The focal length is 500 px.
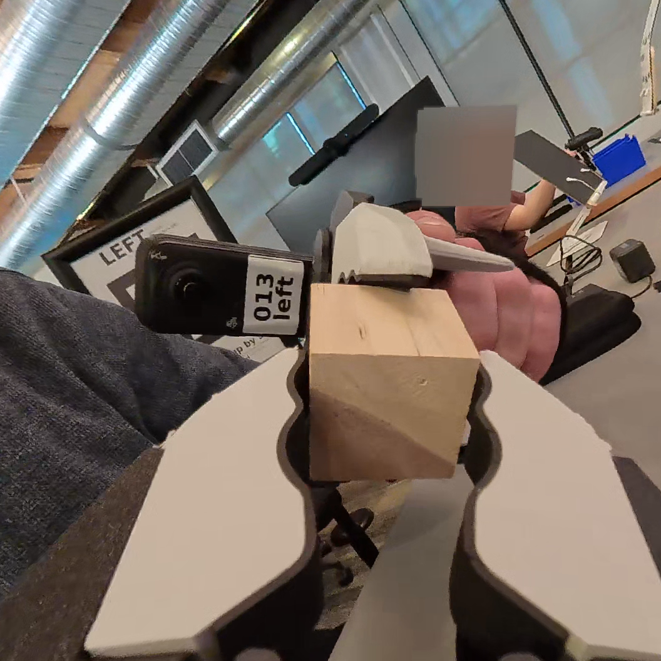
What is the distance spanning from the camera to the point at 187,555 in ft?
0.23

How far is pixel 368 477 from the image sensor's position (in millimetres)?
125

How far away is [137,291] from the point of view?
0.814ft

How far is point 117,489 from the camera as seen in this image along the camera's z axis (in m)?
0.08

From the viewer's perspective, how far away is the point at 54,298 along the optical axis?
1.331ft

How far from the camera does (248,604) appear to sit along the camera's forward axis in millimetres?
63

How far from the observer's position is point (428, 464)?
123mm

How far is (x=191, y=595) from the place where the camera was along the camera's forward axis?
0.07 m
